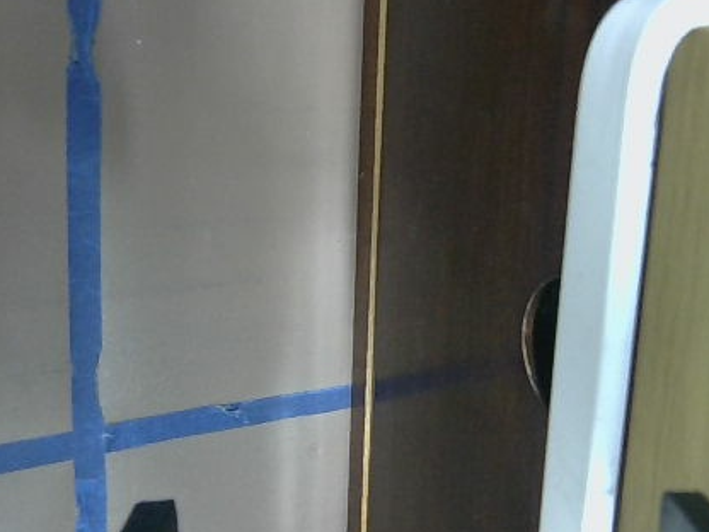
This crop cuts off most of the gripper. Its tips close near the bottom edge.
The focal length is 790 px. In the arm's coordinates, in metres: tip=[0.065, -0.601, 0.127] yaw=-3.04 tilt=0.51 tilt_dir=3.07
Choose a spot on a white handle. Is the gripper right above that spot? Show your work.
White handle: pixel (641, 31)
Spot straight below the gripper: (205, 332)
Error right in the image ≈ 0.027 m
Error up in the image ≈ 0.094 m
Image right, in the arm's axes = (cos(yaw), sin(yaw)) = (cos(-3.04), sin(-3.04)) = (-0.995, -0.101)
Image up, in the arm's axes = (-sin(yaw), cos(yaw)) = (0.101, -0.995)
Move = error right × image right + error up × image up = 0.027 × (-0.995, -0.101) + 0.094 × (0.101, -0.995) = (-0.017, -0.096) m
New position = tip + move = (0.065, -0.601) + (-0.017, -0.096) = (0.048, -0.697) m
Length of the move = √((-0.017)² + (-0.096)²) = 0.097 m
Lined up (within 0.02 m)? 0.097 ≥ 0.02, so no
